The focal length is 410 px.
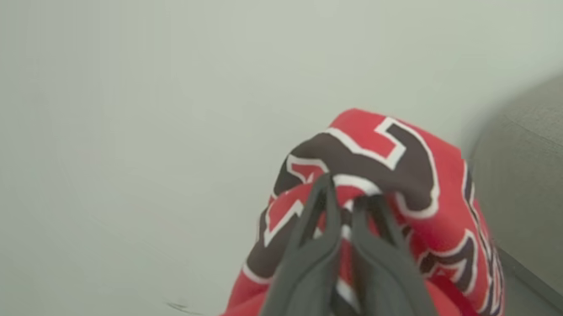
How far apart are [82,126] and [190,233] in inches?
7.88

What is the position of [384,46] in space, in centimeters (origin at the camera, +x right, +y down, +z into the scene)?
(14.3, -15.6, 55.5)

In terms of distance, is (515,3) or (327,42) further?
(515,3)

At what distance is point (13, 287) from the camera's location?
0.546 m

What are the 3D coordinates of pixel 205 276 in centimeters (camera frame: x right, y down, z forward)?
(-10.7, 17.1, 64.0)

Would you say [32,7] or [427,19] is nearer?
[32,7]

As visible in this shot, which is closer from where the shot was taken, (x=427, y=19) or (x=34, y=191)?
(x=34, y=191)

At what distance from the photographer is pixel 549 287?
594 millimetres

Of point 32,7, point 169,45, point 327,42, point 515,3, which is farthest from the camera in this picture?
point 515,3

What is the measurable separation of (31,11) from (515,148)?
2.021ft

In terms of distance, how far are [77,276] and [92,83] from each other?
255 millimetres

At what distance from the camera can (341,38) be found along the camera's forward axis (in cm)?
52.8

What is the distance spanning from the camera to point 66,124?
0.477 meters

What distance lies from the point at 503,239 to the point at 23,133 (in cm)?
67.3

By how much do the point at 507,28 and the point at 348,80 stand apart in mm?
296

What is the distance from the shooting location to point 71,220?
531 mm

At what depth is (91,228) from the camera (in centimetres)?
54.4

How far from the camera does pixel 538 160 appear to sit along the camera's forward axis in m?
0.534

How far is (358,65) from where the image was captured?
555mm

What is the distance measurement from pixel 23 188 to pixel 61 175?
0.038m

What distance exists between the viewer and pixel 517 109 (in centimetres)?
59.2

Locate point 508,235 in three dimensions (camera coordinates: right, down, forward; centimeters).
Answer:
(36.6, 12.9, 62.7)

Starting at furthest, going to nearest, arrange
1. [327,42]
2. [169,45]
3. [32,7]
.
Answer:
[327,42] > [169,45] > [32,7]
